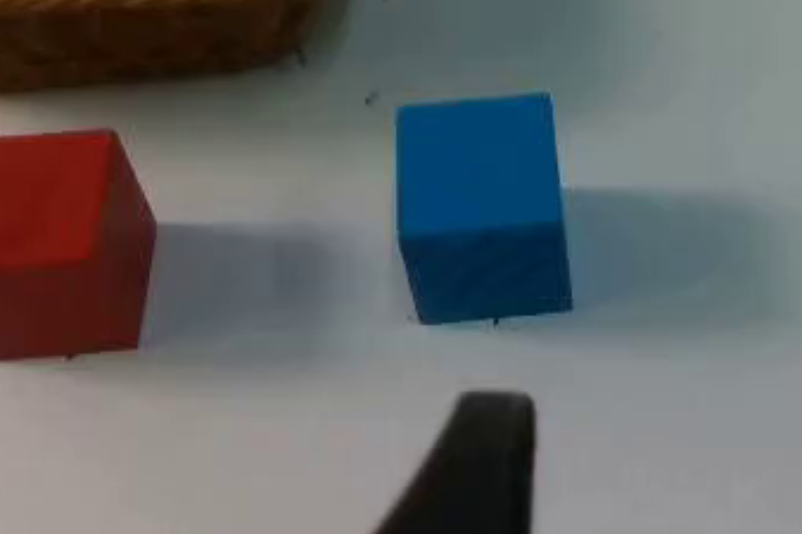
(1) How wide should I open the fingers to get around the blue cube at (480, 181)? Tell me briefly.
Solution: About 4.9 cm across.
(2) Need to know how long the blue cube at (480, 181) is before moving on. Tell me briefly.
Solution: Somewhere around 6.8 cm.
